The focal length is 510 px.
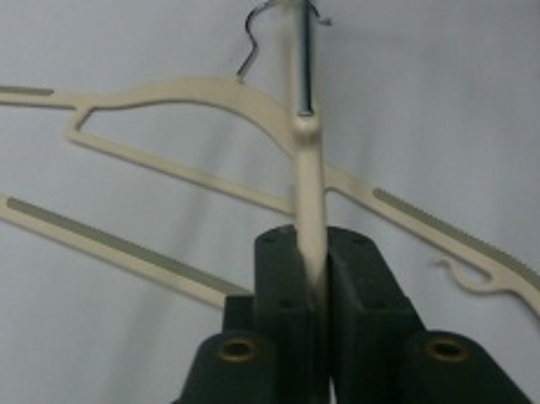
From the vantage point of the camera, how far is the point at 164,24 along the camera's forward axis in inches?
13.67

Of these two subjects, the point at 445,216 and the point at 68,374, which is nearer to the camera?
the point at 68,374

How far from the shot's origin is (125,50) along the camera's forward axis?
0.334 metres

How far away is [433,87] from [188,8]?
175mm

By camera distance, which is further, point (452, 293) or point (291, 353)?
point (452, 293)

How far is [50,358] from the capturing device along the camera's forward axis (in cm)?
21.8

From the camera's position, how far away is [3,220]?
263mm

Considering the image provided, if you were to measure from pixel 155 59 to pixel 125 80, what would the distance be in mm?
25

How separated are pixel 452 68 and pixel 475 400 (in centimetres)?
27.5

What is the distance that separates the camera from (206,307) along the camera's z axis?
0.227 meters

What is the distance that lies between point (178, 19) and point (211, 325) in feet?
0.724

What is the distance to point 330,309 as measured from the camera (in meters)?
0.100

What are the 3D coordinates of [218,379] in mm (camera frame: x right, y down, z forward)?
(-7, 24, 67)

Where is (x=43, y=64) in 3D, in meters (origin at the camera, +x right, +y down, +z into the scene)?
(-0.147, -0.089, 0.332)

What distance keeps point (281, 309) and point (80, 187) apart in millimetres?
218

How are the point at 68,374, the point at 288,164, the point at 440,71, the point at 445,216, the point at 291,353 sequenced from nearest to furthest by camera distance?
the point at 291,353 → the point at 68,374 → the point at 445,216 → the point at 288,164 → the point at 440,71

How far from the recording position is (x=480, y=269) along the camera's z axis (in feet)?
0.744

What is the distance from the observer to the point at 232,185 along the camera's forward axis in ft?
0.863

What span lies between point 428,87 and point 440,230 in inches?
3.81

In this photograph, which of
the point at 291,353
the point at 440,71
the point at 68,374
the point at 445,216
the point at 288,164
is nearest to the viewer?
the point at 291,353

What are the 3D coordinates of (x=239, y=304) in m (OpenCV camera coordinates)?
(-0.006, 0.020, 0.095)

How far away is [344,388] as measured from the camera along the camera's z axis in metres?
0.084
